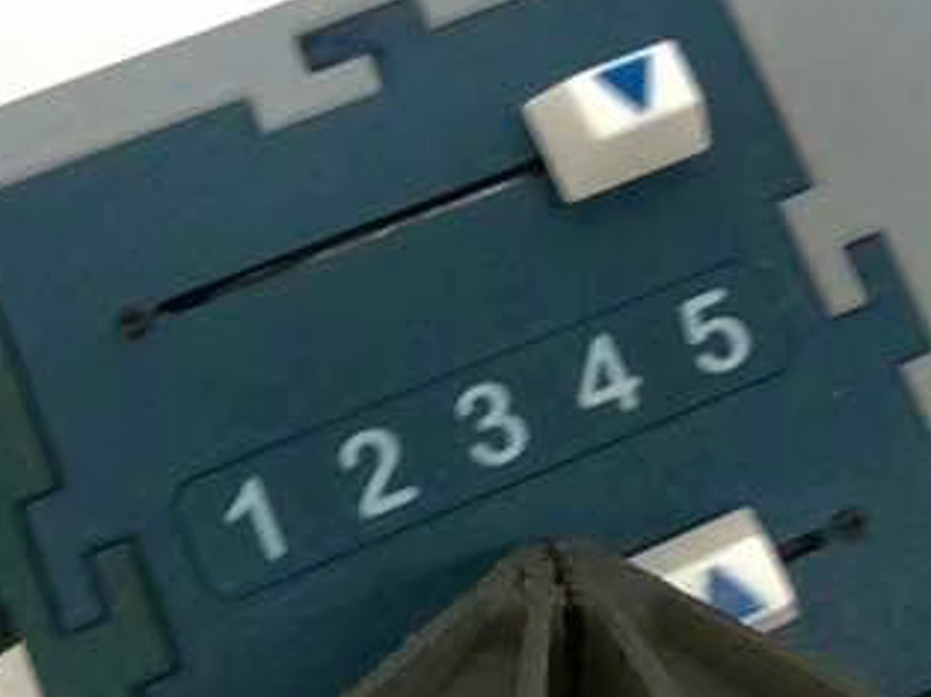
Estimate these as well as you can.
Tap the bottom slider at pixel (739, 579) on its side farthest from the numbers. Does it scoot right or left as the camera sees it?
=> Left.
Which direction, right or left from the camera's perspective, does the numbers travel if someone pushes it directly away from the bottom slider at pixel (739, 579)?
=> Left.
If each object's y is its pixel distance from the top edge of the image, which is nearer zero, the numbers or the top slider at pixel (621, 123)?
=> The top slider.
